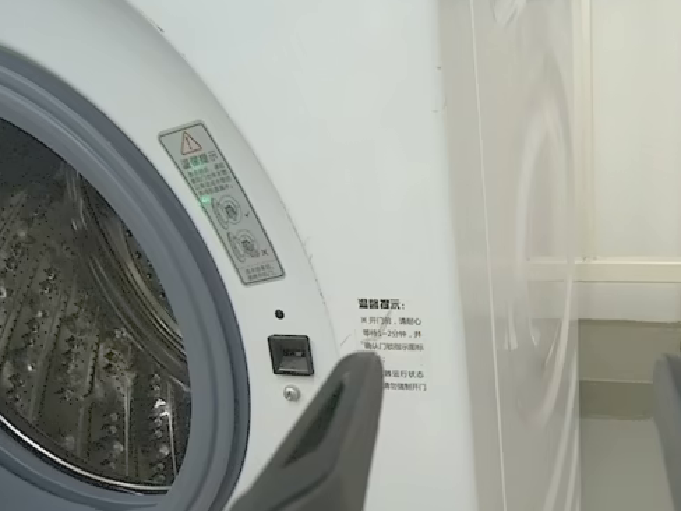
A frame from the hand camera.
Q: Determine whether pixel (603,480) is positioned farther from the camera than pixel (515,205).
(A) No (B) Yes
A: B
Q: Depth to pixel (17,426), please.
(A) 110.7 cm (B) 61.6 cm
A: B
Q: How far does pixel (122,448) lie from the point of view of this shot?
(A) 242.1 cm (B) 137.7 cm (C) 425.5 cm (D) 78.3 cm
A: D
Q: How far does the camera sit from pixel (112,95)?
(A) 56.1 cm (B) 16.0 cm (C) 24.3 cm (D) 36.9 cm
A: D
